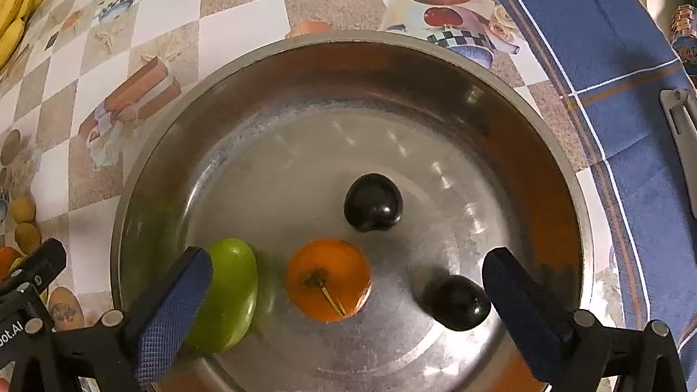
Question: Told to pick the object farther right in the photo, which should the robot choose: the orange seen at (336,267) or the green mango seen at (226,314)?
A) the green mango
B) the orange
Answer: B

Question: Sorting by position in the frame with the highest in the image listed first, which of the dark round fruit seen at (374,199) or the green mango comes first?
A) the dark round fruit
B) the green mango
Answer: A

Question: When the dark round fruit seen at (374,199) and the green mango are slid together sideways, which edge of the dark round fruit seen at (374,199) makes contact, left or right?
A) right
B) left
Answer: B

